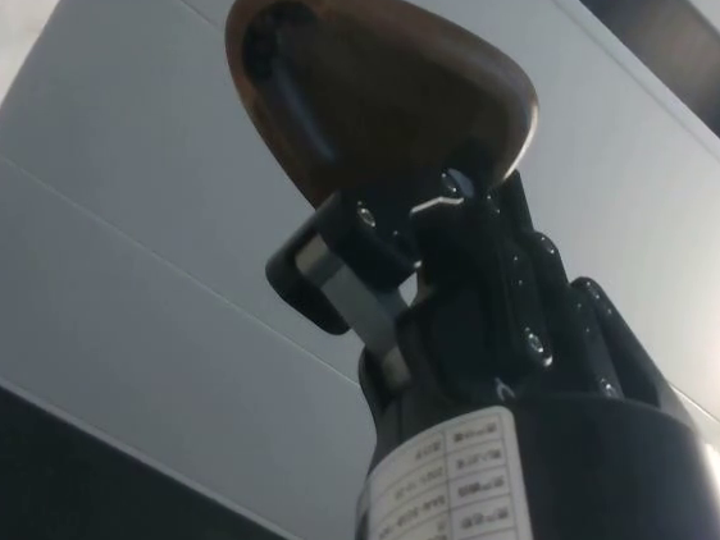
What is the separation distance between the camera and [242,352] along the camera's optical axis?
5.190 feet

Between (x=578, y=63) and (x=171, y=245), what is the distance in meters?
0.795

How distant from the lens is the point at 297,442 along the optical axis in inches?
66.86

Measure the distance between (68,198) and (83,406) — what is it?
45.5cm

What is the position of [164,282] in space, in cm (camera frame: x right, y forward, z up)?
(-37.2, 149.9, -2.3)

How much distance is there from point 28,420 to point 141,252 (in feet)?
1.386

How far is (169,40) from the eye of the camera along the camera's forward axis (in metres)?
1.294

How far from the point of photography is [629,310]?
5.154ft

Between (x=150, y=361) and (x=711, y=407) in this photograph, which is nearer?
(x=150, y=361)

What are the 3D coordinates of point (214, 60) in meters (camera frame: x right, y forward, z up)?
(-0.241, 1.313, 0.347)

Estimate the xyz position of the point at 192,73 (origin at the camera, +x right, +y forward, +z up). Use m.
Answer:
(-0.278, 1.318, 0.327)

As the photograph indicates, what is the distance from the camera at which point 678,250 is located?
59.21 inches

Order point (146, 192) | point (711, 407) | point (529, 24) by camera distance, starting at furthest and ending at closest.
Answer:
point (711, 407)
point (146, 192)
point (529, 24)

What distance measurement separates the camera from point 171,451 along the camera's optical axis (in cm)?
168.1

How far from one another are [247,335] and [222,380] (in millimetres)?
122

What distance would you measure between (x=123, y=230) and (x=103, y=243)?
4.8 cm

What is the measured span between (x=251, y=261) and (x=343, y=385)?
0.346 meters

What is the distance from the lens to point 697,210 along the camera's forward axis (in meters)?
1.460

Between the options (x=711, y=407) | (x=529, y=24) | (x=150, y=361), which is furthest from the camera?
(x=711, y=407)

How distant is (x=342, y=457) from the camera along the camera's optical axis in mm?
1726

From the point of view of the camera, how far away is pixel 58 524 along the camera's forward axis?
148.2 centimetres

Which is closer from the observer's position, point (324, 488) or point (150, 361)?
point (150, 361)
